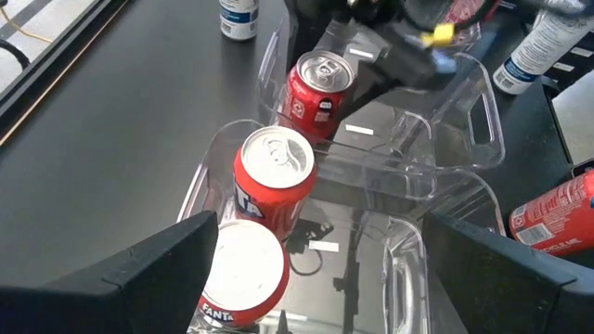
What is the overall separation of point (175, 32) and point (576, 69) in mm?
871

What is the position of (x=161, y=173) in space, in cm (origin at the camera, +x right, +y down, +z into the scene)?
(-15.6, 0.4, 34.1)

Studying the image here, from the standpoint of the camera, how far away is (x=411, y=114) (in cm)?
45.3

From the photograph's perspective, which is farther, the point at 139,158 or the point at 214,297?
the point at 139,158

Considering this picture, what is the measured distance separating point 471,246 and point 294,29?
0.255 m

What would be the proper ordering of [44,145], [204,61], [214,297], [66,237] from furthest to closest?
1. [204,61]
2. [44,145]
3. [66,237]
4. [214,297]

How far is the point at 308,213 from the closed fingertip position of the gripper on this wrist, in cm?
23.8

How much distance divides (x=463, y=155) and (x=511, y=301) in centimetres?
32.5

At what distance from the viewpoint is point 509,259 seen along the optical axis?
2.77 inches

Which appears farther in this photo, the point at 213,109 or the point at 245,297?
the point at 213,109

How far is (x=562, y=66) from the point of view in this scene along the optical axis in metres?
0.703

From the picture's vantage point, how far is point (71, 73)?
0.385m

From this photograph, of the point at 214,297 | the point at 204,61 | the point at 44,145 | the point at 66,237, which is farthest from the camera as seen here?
the point at 204,61

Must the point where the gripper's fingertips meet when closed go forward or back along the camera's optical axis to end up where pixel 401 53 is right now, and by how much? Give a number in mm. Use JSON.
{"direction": "forward", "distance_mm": 114}

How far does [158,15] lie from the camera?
1.536 feet

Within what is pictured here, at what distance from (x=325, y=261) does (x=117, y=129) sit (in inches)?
11.37

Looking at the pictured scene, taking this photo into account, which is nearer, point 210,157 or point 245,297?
point 245,297

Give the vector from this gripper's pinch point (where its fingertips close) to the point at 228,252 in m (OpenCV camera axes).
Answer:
(-0.055, 0.033, 0.079)

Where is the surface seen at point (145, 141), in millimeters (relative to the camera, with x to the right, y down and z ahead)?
(-184, -34, 357)

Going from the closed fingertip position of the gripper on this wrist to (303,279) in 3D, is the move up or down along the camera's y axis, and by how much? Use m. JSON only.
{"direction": "down", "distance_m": 0.094}

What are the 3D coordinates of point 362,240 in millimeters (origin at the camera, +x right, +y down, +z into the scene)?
(71, 80, 340)

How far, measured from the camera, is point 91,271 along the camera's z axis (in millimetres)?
60

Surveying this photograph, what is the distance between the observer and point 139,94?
38.9cm

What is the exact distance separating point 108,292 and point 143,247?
2.1cm

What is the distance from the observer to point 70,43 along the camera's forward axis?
1.262 ft

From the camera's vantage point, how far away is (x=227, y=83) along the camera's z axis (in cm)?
42.4

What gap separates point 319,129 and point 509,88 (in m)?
0.405
